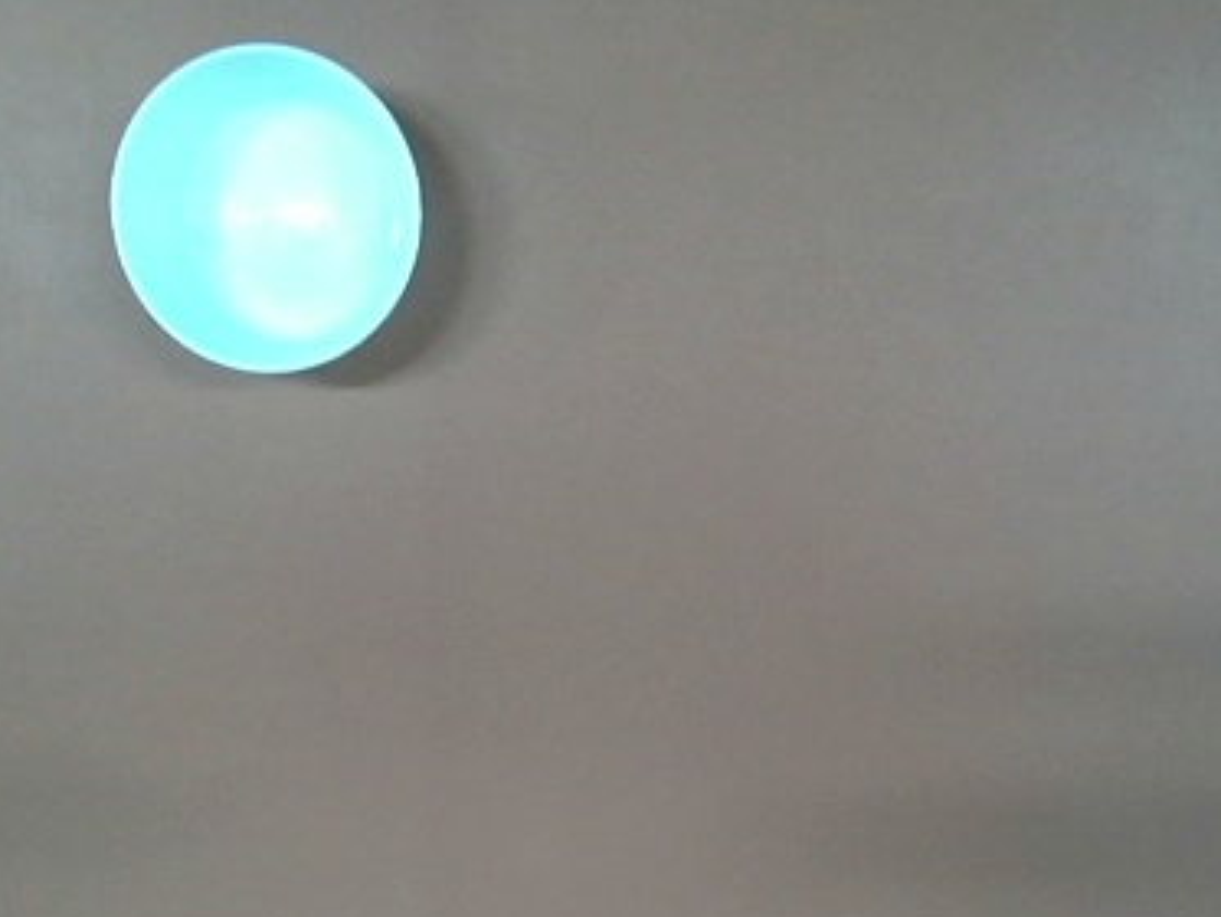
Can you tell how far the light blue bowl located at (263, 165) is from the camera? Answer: Somewhere near 51.1 cm.
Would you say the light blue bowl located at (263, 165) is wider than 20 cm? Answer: nope
